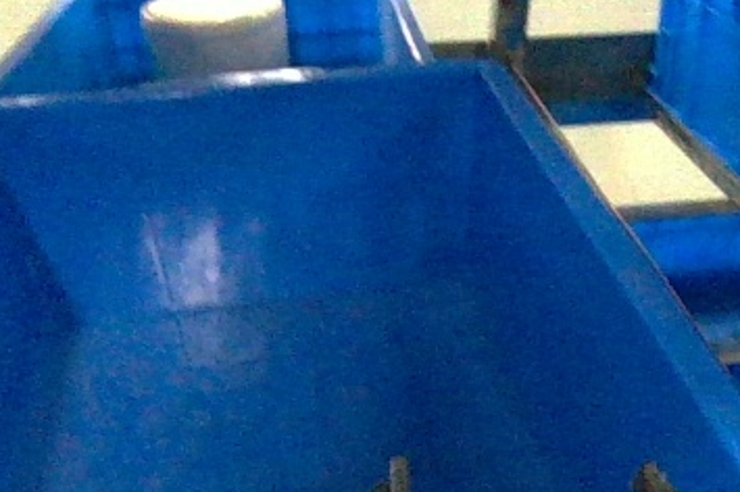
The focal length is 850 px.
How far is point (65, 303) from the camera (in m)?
0.599
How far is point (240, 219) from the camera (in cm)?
59.0
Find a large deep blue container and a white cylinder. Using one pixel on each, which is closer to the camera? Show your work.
Large deep blue container: pixel (71, 436), depth ≈ 52.7 cm
White cylinder: pixel (211, 26), depth ≈ 80.9 cm
Depths: 52.7 < 80.9
Closer: large deep blue container
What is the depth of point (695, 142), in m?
0.911
